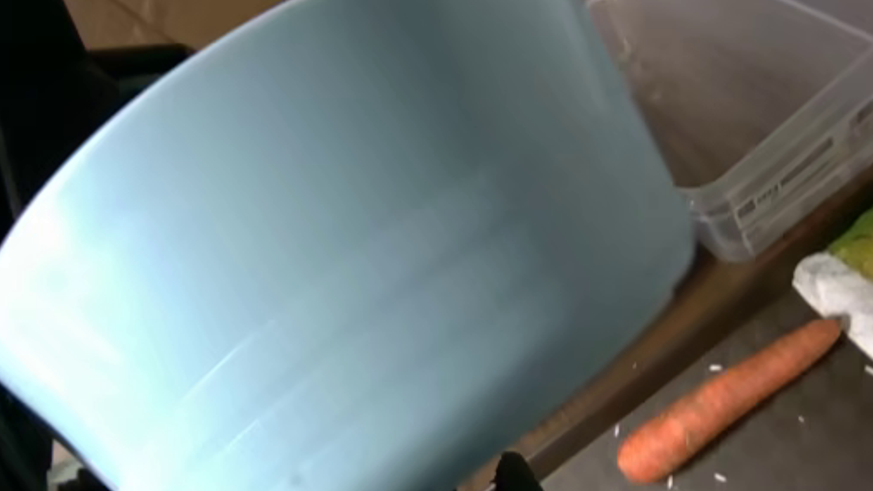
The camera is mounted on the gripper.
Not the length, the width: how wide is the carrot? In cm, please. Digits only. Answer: 2.4
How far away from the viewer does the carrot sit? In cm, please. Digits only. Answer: 29.4
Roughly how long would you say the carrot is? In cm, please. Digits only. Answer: 13.4
